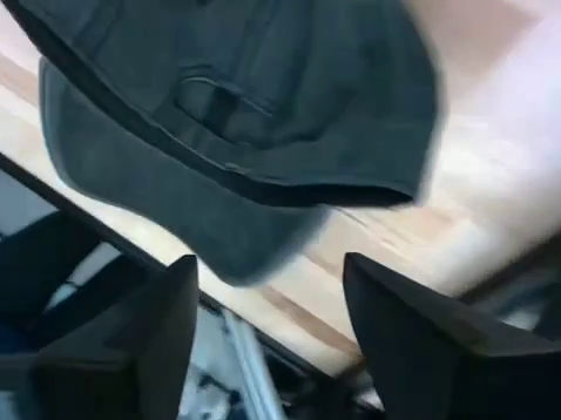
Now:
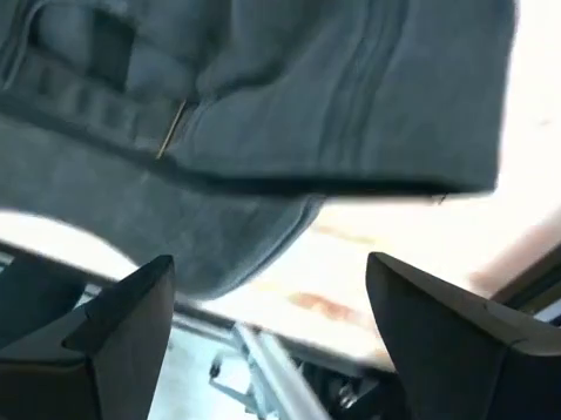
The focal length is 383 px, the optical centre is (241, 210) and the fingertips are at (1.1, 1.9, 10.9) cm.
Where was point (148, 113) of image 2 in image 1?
[236, 149]
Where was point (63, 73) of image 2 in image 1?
[190, 121]
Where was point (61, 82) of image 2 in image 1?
[186, 127]
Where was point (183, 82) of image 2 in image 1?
[262, 134]
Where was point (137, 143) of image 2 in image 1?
[227, 166]
